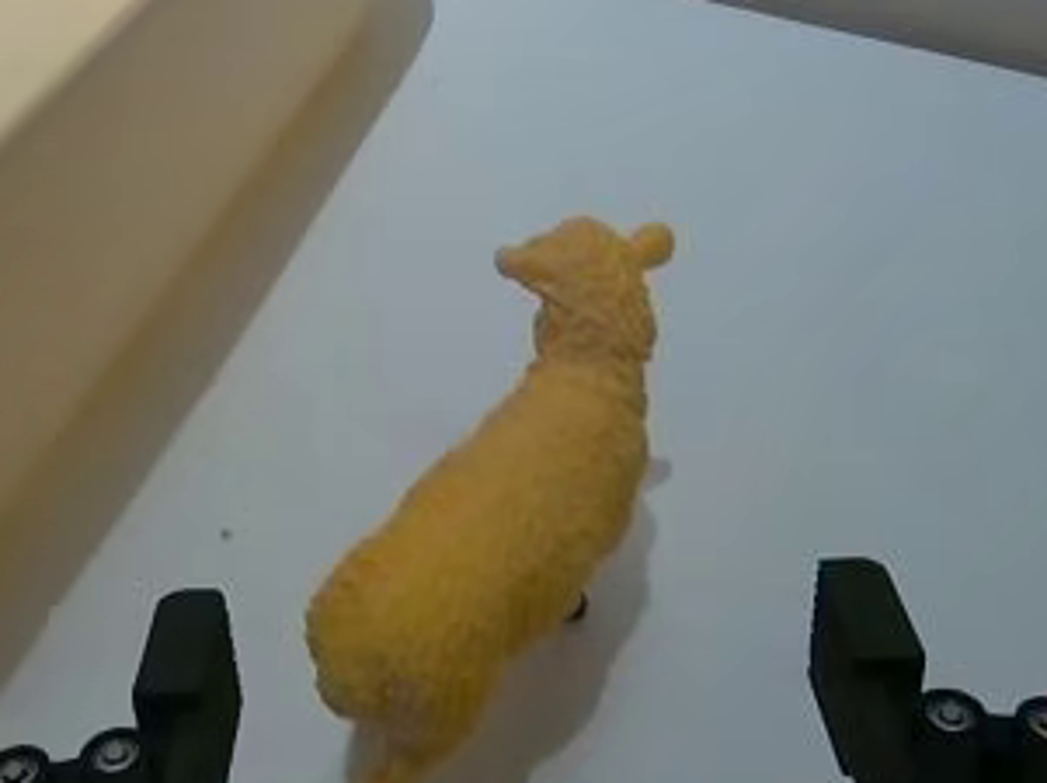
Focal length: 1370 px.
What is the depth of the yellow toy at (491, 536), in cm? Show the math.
Actual size ~ 2.8 cm
Opposite edges: (409, 491), (586, 588)
Size in the image = sqrt((586 - 409)**2 + (588 - 491)**2) = 202 px
Distance = focal length * actual size / size in the image = 1370 * 2.8 / 202 = 19.0 cm
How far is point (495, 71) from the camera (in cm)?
35.9
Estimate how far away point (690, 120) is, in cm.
35.1
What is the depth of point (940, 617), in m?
0.242
